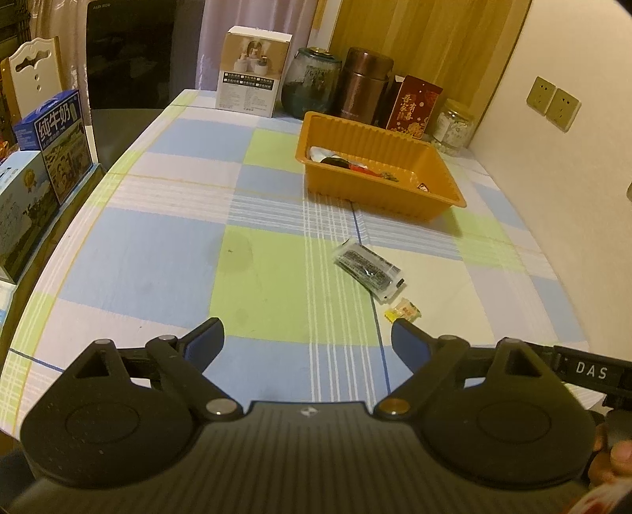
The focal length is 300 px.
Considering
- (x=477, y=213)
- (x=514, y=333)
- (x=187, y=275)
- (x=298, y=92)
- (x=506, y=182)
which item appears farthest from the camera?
(x=506, y=182)

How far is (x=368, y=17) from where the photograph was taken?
536mm

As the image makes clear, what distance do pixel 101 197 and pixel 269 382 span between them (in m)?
0.33

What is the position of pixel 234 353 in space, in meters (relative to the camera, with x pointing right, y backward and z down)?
(-0.067, -0.250, 0.093)

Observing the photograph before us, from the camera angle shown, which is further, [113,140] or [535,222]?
[113,140]

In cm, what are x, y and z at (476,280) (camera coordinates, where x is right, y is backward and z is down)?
(25.4, -39.4, 4.7)

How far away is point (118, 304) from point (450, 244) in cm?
46.5

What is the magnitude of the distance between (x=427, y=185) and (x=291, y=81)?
37.2cm

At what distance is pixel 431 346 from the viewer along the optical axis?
9.8 cm

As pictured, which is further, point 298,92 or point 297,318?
point 298,92

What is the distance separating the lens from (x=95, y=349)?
0.07 m

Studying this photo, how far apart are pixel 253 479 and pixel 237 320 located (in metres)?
0.24

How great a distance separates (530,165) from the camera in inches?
22.00

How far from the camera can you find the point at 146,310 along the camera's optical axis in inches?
9.92

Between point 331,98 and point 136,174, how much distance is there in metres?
0.46

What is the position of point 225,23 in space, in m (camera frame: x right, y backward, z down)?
(-0.421, -1.127, -1.146)

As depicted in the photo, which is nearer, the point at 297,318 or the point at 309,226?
the point at 297,318

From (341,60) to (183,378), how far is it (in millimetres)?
748

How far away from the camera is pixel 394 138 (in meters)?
0.54

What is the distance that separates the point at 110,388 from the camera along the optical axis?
5.6 centimetres

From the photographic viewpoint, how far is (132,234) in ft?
1.01

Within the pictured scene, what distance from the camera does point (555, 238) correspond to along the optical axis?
0.48 meters

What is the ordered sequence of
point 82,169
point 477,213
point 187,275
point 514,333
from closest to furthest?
point 187,275, point 514,333, point 477,213, point 82,169
